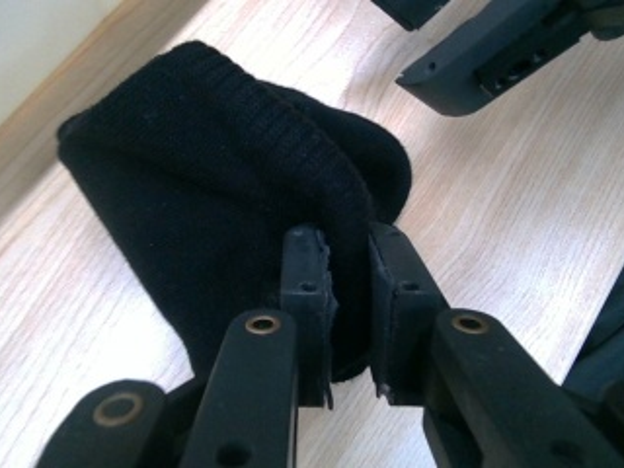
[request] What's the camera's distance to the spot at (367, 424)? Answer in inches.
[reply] About 5.6 in
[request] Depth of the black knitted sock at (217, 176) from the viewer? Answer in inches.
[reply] About 3.5 in
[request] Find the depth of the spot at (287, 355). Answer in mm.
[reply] About 63 mm
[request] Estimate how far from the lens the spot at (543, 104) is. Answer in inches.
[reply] About 6.8 in
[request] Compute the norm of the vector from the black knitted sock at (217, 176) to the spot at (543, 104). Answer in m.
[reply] About 0.145 m
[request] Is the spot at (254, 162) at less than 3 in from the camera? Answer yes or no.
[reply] No
